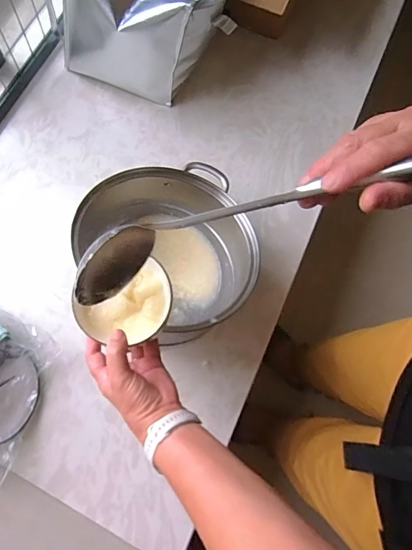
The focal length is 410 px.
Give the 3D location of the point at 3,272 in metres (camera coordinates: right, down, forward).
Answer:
(-0.420, -0.007, 0.801)

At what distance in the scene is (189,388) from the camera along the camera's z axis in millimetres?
805

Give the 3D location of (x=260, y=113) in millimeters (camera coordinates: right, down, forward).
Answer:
(125, -381, 933)

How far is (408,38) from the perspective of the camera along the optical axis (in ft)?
6.042

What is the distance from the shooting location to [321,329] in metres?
1.449

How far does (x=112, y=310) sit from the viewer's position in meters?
0.522

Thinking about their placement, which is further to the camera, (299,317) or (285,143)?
(299,317)

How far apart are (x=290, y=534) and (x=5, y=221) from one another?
2.447 ft

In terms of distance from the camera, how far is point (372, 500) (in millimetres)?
587

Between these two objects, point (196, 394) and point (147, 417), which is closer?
point (147, 417)

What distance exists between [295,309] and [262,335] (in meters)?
0.608

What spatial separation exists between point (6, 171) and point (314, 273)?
1005 mm

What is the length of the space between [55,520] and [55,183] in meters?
0.611

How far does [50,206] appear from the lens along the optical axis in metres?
0.839

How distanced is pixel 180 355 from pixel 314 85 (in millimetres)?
693

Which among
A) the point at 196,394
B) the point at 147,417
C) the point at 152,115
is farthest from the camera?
the point at 152,115

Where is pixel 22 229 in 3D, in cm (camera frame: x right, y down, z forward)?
(-39.6, -9.8, 82.6)

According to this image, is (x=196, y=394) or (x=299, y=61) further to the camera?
(x=299, y=61)

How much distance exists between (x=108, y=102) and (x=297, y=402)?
0.995 meters

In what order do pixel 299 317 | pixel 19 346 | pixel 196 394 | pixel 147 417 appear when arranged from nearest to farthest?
1. pixel 147 417
2. pixel 19 346
3. pixel 196 394
4. pixel 299 317

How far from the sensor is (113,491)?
758 millimetres

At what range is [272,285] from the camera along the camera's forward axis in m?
0.859

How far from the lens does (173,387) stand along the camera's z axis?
492 mm
